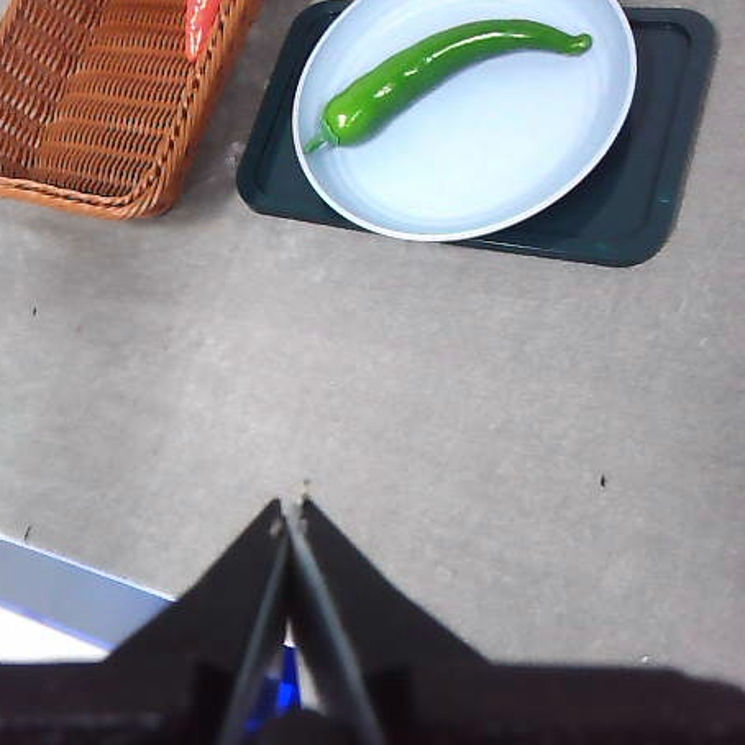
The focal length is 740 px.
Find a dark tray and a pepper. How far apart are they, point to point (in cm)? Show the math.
Dark tray: at (614, 220), depth ≈ 40.8 cm
Pepper: at (381, 94), depth ≈ 44.8 cm
Difference in the image plane ≈ 14.9 cm
Depth difference = 44.8 − 40.8 = 4.0 cm
Total distance = √(difference in the image plane² + depth difference²) = √(14.9² + 4.0²) = 15.4 cm
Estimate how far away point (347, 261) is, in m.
0.461
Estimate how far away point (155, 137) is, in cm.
52.7
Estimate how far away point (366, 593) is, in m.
0.094
